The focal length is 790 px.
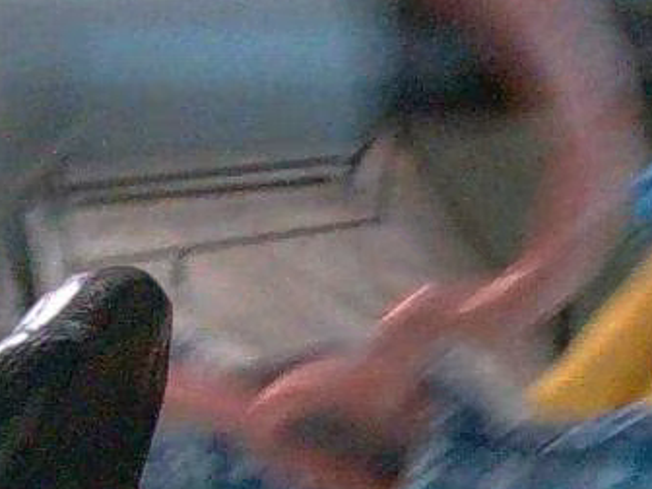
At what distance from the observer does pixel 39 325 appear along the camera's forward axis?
0.081 meters

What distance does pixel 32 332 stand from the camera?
0.259ft

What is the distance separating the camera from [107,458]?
81 mm

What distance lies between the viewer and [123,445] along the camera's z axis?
8.6cm

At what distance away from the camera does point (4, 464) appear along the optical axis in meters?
0.063

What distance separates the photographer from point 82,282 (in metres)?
0.093

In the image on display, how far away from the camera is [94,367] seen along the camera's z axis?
0.257 ft

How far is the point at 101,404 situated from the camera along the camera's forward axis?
0.080 metres

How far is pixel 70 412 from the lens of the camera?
7.3 cm

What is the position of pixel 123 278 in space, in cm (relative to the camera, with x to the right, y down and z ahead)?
(-2.5, 0.4, 9.7)
